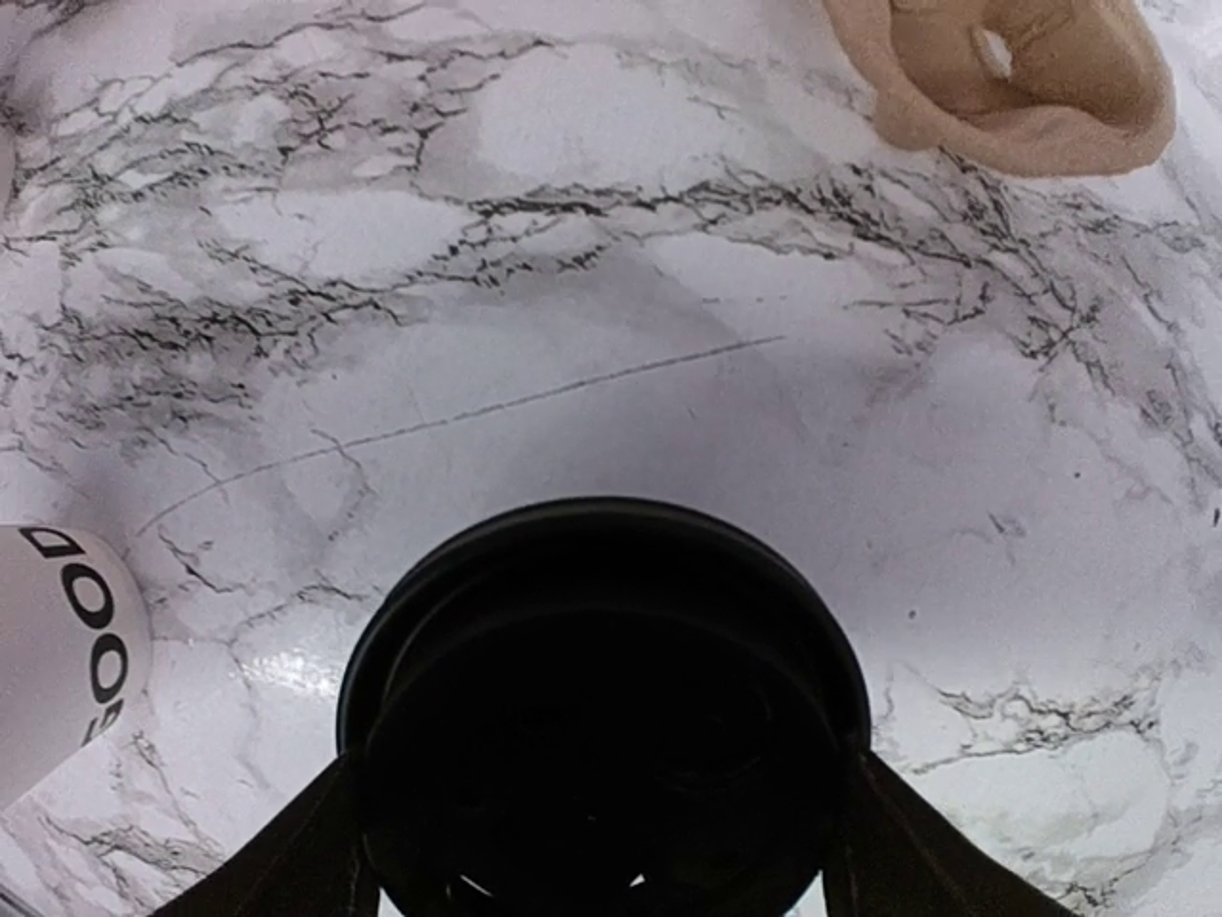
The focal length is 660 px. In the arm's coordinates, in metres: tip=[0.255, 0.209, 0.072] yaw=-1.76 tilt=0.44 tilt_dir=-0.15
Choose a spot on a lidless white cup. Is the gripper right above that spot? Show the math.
Lidless white cup: at (73, 619)
Spot straight below the gripper: (602, 786)
Gap right in the image: about -0.133 m
Gap up in the image: about 0.011 m
Image right, in the arm's axes = (cos(yaw), sin(yaw)) = (cos(-1.76), sin(-1.76)) = (-0.188, -0.982)
Image up, in the arm's axes = (-sin(yaw), cos(yaw)) = (0.982, -0.188)
Move = gap right * image right + gap up * image up = -0.133 * (-0.188, -0.982) + 0.011 * (0.982, -0.188) = (0.036, 0.129) m
Goal = tip + move = (0.255, 0.209) + (0.036, 0.129) = (0.291, 0.338) m
Length of the move = sqrt(0.036^2 + 0.129^2) = 0.134 m
Lined up (within 0.02 m)? 0.134 >= 0.02, so no
